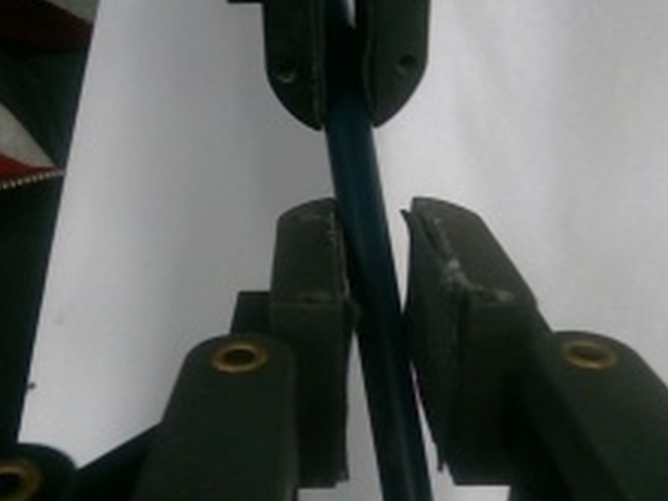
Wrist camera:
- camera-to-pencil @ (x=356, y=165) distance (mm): 101
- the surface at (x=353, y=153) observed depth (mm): 102
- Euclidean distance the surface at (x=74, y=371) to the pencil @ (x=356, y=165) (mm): 113
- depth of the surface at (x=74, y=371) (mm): 175
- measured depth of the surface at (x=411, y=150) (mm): 187
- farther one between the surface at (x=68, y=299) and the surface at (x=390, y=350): surface at (x=68, y=299)
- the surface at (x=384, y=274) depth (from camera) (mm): 91
